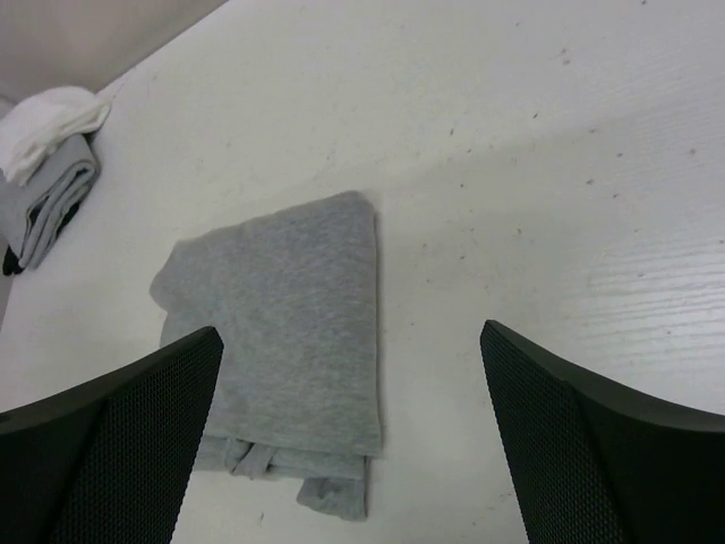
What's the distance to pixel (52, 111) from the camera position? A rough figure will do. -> 59 cm
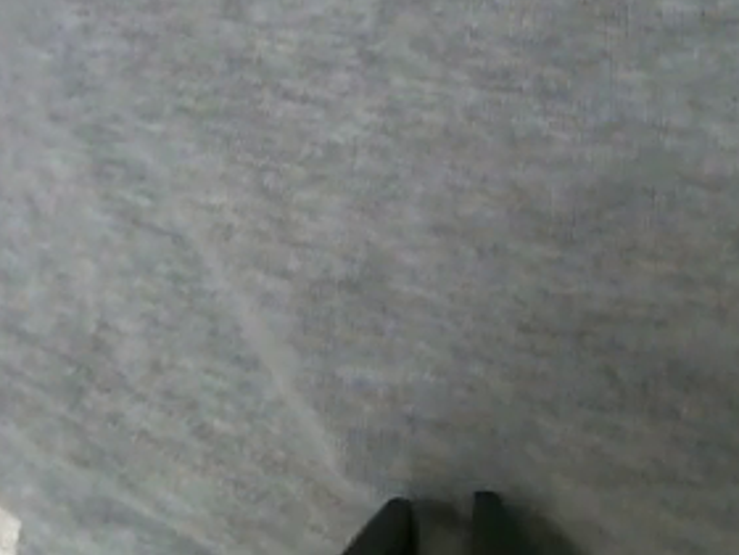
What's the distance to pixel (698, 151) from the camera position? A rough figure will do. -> 13 cm
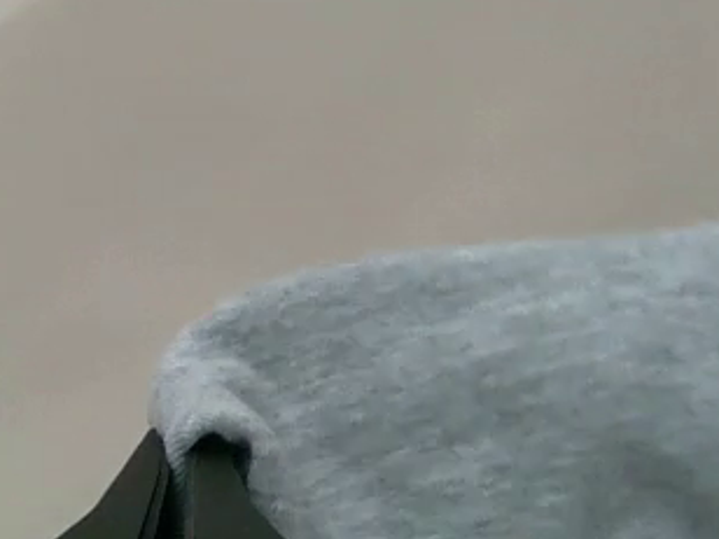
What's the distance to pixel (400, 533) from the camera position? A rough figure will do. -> 19 cm
